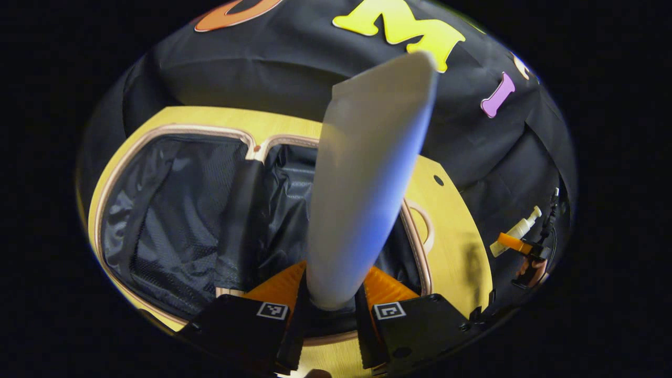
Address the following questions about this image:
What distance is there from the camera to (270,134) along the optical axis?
0.34m

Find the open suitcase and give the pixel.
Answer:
[172, 209]

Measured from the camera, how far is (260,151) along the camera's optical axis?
199 mm

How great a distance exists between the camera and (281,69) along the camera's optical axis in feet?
0.93

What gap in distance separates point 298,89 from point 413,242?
0.45 meters

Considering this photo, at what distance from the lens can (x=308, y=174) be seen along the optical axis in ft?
0.92

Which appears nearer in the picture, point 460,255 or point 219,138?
point 219,138

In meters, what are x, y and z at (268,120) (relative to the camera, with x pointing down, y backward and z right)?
(-0.209, -0.371, -0.169)

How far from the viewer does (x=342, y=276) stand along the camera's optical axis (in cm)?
7.8

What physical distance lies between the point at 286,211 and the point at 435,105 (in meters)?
0.54

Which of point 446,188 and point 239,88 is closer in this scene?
point 239,88

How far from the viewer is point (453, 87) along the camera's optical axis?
32.1 centimetres

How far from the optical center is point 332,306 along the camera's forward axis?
0.10 meters

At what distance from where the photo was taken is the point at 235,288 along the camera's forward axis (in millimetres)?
93

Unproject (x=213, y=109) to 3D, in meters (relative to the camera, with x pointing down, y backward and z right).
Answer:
(-0.262, -0.320, -0.337)

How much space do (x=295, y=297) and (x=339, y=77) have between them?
0.46 metres

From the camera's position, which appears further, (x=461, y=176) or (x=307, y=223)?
(x=461, y=176)

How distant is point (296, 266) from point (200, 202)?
134mm
